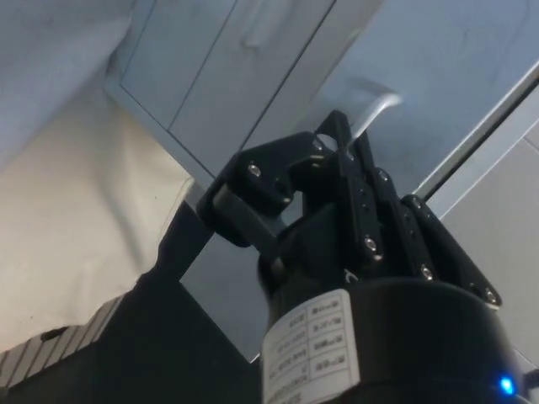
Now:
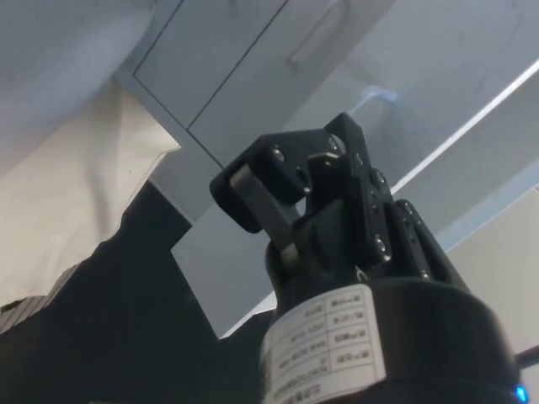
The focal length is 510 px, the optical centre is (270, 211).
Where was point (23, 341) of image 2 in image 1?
[70, 375]
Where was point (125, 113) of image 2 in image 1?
[128, 132]
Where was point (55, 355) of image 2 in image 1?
[100, 390]
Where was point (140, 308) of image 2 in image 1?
[187, 346]
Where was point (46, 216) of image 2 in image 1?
[67, 238]
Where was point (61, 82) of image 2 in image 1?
[37, 86]
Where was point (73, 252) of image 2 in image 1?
[110, 282]
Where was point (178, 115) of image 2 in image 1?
[160, 118]
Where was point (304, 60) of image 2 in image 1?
[265, 44]
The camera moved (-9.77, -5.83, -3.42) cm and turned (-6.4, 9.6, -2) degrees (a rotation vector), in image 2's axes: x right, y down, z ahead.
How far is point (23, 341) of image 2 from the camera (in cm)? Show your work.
Match in image 1: (70, 375)
Lens distortion: small
Without the rotation = (70, 375) rotated by (6.4, -9.6, 2) degrees = (-34, 316)
Shift in x = -34 - 23 = -57 px
Pixels from centre = -34 - 270 = -304 px
Depth = (focal length * move right - pixels from centre * move ahead) / shift = (510 * (-9.77) - (-304) * (-3.42)) / (-57) = (-4982.7 - 1039.68) / (-57) = -6022.38 / (-57) = 105.7 cm
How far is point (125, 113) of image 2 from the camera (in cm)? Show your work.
Match in image 1: (128, 132)
Lens distortion: small
Without the rotation = (128, 132) rotated by (6.4, -9.6, 2) degrees = (30, 58)
Shift in x = 30 - 125 = -95 px
Pixels from centre = 30 - 270 = -240 px
Depth = (focal length * move right - pixels from centre * move ahead) / shift = (510 * (-9.77) - (-240) * (-3.42)) / (-95) = (-4982.7 - 820.8) / (-95) = -5803.5 / (-95) = 61.1 cm
